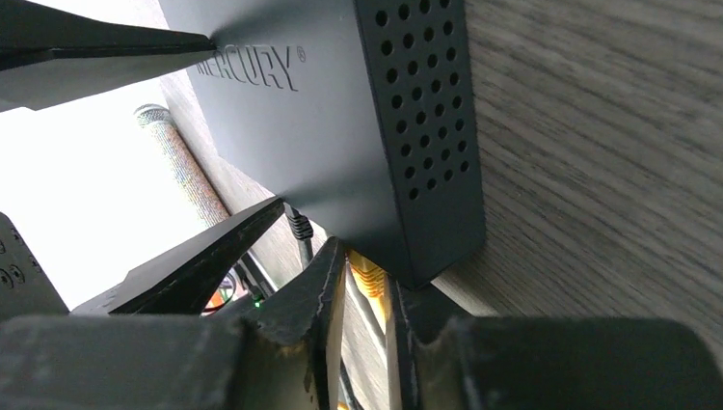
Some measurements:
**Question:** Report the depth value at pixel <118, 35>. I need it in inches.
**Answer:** around 4.5 inches

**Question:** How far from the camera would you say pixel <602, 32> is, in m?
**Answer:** around 0.061 metres

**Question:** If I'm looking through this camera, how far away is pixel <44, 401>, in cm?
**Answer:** around 3.1 centimetres

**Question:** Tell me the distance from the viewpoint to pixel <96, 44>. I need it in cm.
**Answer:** around 10.9 centimetres

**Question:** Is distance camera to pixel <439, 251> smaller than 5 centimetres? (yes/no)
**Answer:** no

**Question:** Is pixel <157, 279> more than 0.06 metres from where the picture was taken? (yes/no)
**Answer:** yes

